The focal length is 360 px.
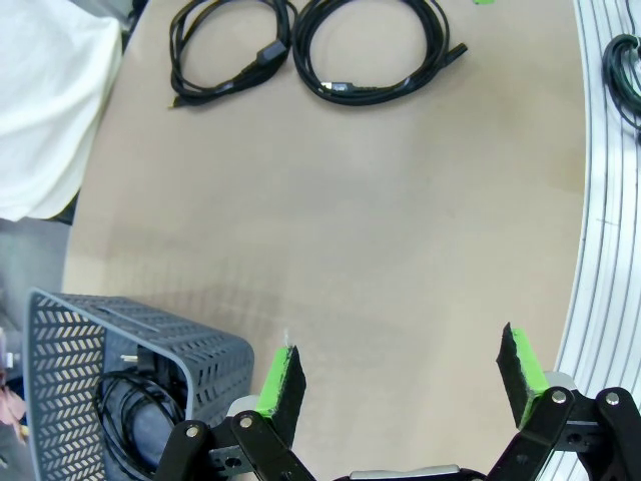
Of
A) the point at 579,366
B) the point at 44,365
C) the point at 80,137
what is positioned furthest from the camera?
the point at 80,137

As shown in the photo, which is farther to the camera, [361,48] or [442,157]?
[361,48]

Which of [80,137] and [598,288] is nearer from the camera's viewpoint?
[598,288]

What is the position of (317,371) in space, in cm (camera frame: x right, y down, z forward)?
(-0.3, 11.9, 33.2)

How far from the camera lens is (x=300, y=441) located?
0.329m

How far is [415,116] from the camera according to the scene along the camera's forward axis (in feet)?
1.083

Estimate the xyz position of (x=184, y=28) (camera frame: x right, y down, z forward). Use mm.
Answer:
(-185, -294, 406)

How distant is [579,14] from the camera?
0.292 meters

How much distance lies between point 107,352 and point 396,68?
1.535 ft

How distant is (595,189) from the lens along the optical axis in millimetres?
283

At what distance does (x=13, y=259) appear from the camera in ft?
5.696

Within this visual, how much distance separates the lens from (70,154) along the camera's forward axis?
0.411m

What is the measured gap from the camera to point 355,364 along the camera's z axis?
0.324 m

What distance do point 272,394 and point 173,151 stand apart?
360 mm

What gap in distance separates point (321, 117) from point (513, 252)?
22.7 cm

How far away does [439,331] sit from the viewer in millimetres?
310

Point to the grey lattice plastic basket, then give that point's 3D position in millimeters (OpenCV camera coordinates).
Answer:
(80, 342), at (-280, 111, 347)

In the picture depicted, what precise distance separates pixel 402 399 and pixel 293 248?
17.6 centimetres
